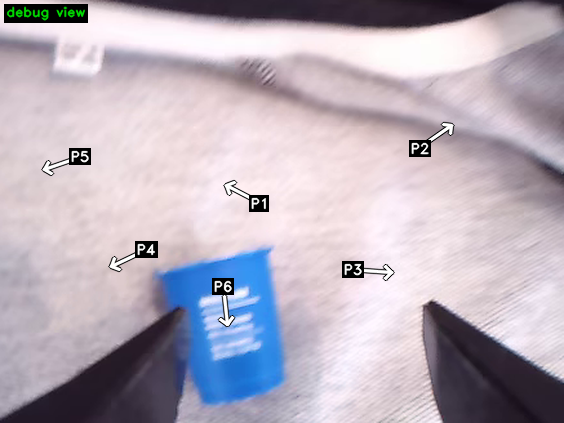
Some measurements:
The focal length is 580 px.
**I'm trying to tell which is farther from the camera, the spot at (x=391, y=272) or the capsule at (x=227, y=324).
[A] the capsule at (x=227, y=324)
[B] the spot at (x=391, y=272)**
[B] the spot at (x=391, y=272)

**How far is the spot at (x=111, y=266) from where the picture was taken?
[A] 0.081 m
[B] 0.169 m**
[B] 0.169 m

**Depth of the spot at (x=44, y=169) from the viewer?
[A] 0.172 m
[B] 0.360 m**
[A] 0.172 m

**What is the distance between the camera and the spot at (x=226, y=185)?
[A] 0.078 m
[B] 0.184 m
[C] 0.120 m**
[B] 0.184 m

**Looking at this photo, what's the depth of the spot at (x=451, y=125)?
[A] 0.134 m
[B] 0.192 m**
[B] 0.192 m

